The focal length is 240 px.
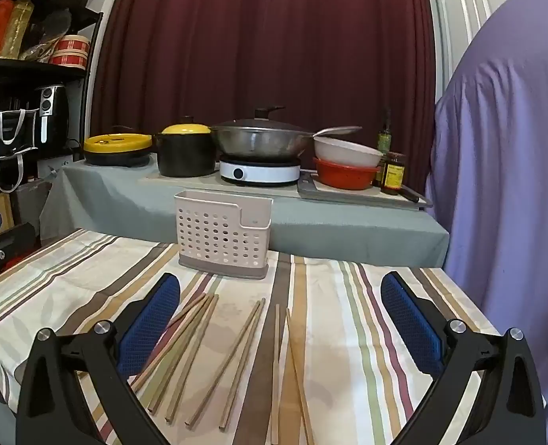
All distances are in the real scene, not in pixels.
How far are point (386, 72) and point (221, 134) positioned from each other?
2.683 feet

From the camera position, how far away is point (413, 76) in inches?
28.66

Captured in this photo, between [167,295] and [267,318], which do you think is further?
[267,318]

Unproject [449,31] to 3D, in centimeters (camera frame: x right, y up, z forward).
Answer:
(81.9, 87.7, 63.6)

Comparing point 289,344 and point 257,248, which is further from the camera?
point 257,248

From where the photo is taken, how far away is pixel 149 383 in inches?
8.38

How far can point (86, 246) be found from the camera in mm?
481

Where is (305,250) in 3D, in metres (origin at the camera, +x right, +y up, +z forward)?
(0.078, -0.071, 0.606)

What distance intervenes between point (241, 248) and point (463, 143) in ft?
2.424

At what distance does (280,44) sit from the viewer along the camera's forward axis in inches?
34.21

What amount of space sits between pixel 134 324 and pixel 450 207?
2.903 feet

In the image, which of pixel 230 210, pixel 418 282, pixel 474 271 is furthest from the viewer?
pixel 474 271

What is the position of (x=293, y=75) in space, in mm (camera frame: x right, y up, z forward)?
(84, 641, 923)

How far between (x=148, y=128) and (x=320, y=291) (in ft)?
3.787

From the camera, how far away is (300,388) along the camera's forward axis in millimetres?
237

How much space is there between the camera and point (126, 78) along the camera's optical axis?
961 mm

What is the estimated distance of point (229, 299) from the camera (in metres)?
0.396

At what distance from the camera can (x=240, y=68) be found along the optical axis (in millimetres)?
968

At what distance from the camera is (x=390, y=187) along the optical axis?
2.243 ft

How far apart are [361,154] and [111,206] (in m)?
0.776

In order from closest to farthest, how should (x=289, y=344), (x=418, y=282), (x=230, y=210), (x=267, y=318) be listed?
(x=289, y=344)
(x=267, y=318)
(x=230, y=210)
(x=418, y=282)

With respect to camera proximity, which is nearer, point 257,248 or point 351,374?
point 351,374

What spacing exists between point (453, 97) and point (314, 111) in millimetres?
608
